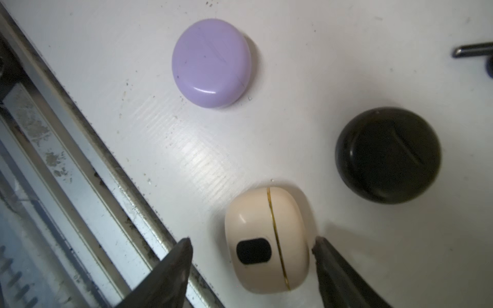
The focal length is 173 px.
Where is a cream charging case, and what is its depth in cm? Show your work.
Location: (266, 241)
Opposite edges: (228, 248), (305, 233)
Span in the image = √((305 − 228)² + (248 − 233)²) = 78 px
Physical span ≈ 4.3 cm
Distance = focal length × physical span / span in the image = 173 × 4.3 / 78 = 9.5 cm
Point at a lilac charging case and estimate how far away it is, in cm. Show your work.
Location: (212, 62)
Opposite edges: (171, 64), (251, 61)
Span in the image = √((251 − 171)² + (64 − 61)²) = 80 px
Physical span ≈ 4.7 cm
Distance = focal length × physical span / span in the image = 173 × 4.7 / 80 = 10.2 cm
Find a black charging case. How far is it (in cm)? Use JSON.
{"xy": [387, 154], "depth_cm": 8.8}
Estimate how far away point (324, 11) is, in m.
0.11
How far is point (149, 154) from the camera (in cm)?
12.5
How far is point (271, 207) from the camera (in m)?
0.09
